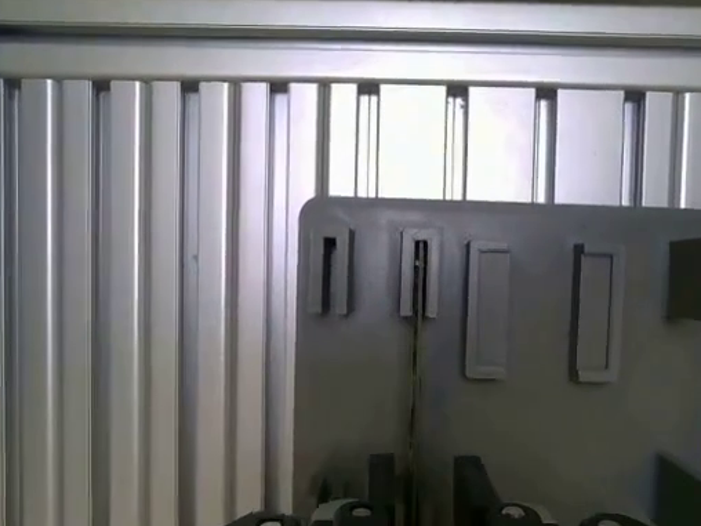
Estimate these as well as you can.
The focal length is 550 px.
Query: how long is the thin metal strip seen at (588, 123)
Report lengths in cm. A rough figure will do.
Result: Approximately 5 cm
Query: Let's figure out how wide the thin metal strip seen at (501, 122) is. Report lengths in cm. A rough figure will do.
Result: Approximately 3 cm
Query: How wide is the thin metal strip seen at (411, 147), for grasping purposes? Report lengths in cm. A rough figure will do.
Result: Approximately 3 cm
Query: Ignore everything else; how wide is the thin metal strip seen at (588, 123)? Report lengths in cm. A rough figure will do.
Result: Approximately 3 cm
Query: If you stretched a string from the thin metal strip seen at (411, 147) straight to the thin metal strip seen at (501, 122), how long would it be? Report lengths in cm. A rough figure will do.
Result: Approximately 4 cm
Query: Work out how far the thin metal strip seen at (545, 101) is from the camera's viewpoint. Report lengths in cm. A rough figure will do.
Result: Approximately 24 cm
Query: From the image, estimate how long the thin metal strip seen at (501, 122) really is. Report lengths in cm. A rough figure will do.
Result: Approximately 5 cm
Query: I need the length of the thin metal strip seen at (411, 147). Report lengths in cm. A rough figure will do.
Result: Approximately 5 cm
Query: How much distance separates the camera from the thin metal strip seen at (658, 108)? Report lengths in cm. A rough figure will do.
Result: Approximately 24 cm
